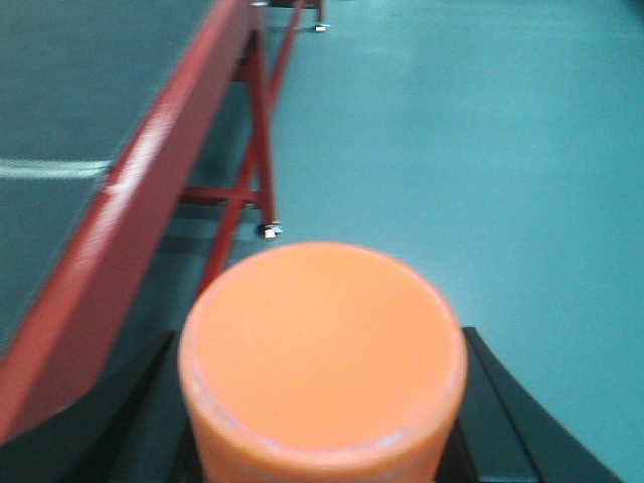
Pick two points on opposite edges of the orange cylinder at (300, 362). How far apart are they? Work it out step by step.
Actual span ≈ 5.0 cm
Endpoints: (178, 362), (467, 362)
Span in the image = 467 − 178 = 289 px
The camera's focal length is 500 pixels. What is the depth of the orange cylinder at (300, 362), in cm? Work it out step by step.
Depth = focal length × actual span / span in the image = 500 × 5.0 / 289 = 8.7 cm
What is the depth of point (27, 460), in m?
0.073
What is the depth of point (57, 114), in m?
0.619
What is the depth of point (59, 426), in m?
0.083
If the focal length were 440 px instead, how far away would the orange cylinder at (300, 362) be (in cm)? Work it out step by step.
Depth = focal length × actual span / span in the image = 440 × 5.0 / 289 = 7.6 cm
